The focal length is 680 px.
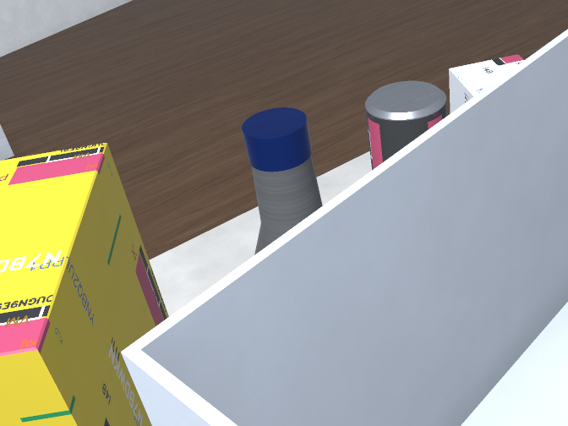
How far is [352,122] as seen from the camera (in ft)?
7.222

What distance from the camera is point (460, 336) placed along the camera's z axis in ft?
1.271

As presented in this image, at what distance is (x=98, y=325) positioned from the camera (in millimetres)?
313

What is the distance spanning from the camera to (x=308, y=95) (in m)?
2.421

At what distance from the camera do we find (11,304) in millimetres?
270

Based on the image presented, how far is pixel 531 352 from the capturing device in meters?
0.468

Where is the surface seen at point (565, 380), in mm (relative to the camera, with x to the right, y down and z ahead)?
(185, 110, 444)

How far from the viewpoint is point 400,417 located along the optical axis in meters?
0.366

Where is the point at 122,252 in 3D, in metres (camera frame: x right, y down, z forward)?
(-0.087, 0.021, 0.369)

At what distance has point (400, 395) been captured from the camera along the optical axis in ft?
1.174

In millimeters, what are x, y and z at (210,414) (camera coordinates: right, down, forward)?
(-21, 57, 194)

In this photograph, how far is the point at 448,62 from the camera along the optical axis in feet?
8.067

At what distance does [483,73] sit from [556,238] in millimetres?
214
